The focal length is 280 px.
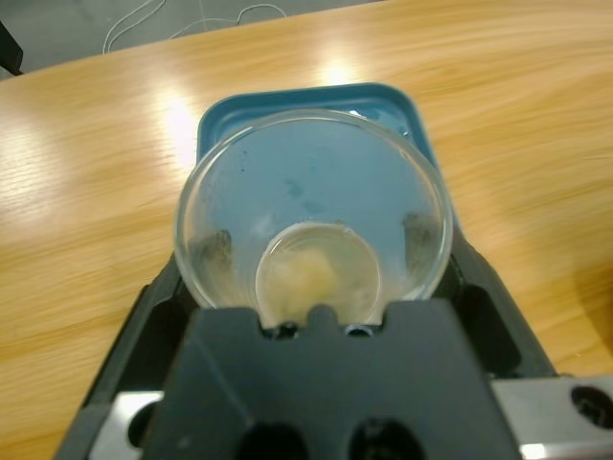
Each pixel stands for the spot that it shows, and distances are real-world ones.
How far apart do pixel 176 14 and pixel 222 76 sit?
185.9cm

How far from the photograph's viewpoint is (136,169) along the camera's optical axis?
8.47 inches

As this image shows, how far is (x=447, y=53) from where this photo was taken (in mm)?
268

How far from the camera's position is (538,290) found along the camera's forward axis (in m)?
0.178

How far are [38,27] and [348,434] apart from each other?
8.445 feet

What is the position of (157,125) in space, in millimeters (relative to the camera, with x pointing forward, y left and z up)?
(233, 127, 101)

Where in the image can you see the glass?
(310, 172)

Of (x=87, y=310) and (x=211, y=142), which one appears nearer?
(x=87, y=310)

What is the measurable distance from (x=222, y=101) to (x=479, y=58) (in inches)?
9.46

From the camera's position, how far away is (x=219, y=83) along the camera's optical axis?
25.3 centimetres

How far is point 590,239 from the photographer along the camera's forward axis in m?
0.192

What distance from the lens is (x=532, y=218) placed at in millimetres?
198

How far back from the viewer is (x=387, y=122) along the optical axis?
230mm

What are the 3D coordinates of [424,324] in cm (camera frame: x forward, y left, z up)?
(5.3, -2.1, -1.4)

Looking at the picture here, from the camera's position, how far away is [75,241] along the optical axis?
0.191 meters

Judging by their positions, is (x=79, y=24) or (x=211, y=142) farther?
(x=79, y=24)

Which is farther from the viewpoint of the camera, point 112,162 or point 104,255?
point 112,162

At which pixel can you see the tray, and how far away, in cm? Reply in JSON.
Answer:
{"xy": [287, 101], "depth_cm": 23.2}

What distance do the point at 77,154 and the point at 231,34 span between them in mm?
184
